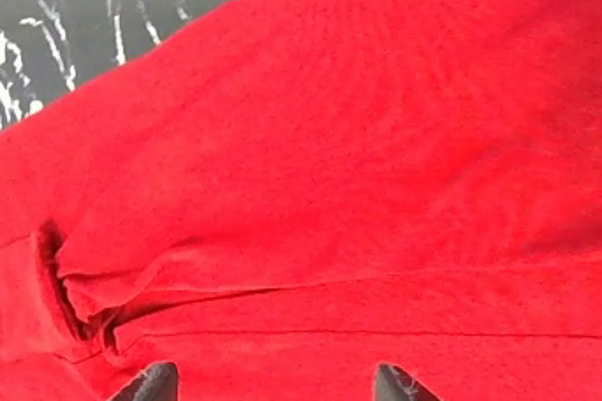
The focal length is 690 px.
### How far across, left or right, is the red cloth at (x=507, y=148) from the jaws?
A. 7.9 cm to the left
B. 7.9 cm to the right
B.

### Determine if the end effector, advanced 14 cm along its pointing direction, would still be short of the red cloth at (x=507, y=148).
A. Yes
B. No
B.

